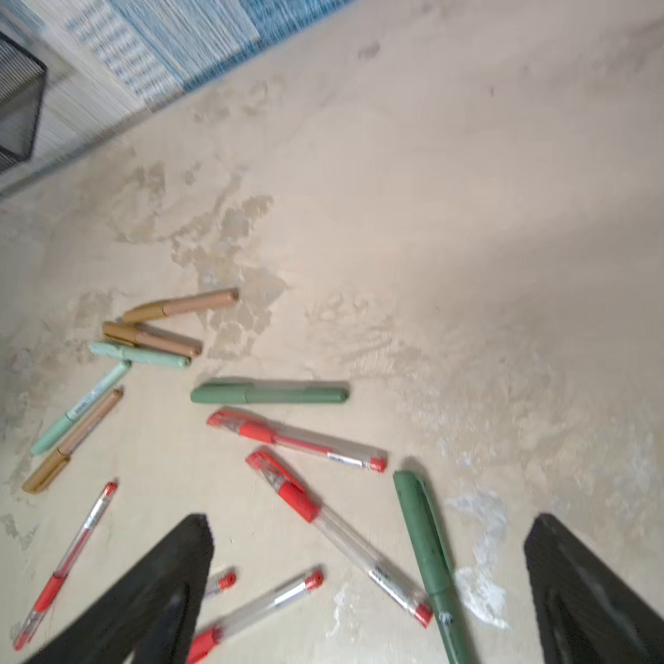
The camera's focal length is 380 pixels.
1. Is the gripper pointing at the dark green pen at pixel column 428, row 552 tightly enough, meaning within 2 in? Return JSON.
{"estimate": false}
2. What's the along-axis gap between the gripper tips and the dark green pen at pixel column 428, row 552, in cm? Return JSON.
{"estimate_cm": 7}
